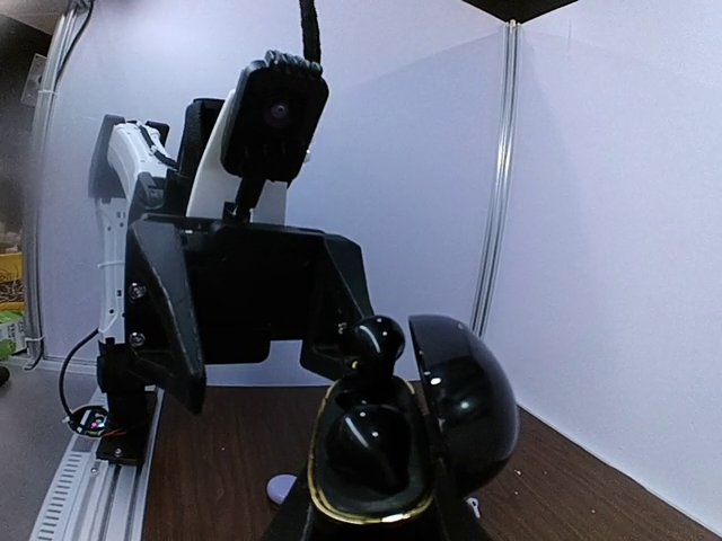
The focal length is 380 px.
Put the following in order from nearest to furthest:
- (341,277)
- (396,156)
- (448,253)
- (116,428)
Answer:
(341,277) < (116,428) < (396,156) < (448,253)

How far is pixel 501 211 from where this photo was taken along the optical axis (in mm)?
898

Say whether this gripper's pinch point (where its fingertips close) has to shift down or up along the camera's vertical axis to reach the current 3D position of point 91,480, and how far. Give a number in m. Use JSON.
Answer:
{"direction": "down", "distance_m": 0.209}

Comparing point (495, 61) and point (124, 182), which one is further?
point (495, 61)

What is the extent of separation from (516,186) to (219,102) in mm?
796

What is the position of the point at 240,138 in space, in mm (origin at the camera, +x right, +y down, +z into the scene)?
(-52, -54, 147)

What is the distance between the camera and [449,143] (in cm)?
82.9

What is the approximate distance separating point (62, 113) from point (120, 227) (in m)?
0.355

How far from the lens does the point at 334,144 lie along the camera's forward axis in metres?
0.733

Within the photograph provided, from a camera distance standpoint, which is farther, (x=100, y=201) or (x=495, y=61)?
(x=495, y=61)

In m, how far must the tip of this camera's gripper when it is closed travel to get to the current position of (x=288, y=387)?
0.675

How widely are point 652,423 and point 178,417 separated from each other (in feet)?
2.575

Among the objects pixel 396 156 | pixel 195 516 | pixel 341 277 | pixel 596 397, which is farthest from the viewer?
pixel 396 156

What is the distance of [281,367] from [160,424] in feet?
0.913

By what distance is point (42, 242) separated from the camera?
21.53 inches

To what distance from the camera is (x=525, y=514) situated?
1.352 feet

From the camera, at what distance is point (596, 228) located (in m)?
0.644

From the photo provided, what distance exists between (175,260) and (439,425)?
0.101 m

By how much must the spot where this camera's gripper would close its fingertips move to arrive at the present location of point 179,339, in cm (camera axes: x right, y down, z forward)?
(-5.5, -3.4, 0.8)

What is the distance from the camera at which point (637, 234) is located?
55.8 centimetres

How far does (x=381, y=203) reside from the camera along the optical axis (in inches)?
31.32

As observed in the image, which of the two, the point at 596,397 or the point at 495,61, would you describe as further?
the point at 495,61

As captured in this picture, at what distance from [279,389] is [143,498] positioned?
377 mm

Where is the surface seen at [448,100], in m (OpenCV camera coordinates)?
(0.188, -0.383, 0.808)

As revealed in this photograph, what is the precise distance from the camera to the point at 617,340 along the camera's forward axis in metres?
0.576

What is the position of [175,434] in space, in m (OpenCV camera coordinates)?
(-0.288, 0.251, 0.490)

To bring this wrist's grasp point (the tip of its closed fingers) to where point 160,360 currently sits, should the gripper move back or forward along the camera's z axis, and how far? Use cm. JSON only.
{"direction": "forward", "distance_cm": 3.5}
